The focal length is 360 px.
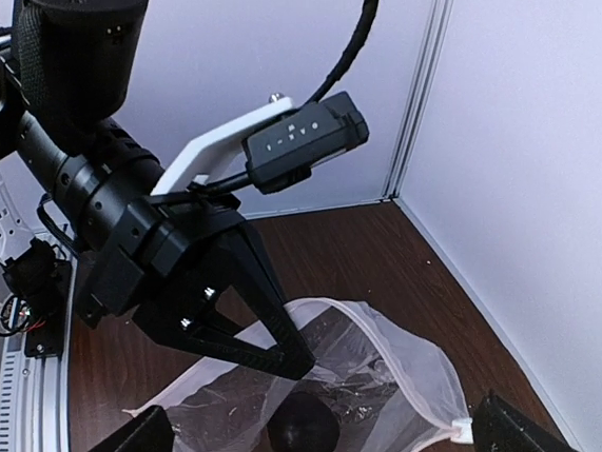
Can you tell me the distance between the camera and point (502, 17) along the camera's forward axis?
0.477 meters

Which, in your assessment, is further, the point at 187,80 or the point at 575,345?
the point at 187,80

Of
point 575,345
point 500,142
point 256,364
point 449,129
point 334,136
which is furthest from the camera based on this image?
point 449,129

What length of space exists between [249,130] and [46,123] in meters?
0.094

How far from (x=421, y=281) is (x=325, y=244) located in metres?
0.198

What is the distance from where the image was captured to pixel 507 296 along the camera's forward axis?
0.562 meters

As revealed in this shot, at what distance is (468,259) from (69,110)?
2.276 ft

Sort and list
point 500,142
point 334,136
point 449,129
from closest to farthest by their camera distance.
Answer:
point 334,136 < point 500,142 < point 449,129

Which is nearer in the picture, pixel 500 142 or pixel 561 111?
pixel 561 111

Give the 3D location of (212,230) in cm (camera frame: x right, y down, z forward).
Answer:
(-3.6, 0.2, 14.3)

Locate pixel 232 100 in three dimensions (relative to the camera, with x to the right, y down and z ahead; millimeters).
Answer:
(-124, -224, 607)

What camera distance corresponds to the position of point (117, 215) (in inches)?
5.82

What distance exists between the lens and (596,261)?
1.278 feet

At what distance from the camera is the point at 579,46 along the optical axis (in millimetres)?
360

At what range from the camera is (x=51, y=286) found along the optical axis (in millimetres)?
466

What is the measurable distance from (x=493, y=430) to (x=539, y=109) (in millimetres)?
554

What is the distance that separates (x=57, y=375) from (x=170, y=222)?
48.1cm

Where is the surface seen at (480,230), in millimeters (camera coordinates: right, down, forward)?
(339, 7, 620)

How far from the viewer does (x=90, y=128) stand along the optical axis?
0.144 m

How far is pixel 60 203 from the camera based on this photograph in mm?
154

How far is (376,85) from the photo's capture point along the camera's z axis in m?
0.689

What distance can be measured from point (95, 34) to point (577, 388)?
685 mm
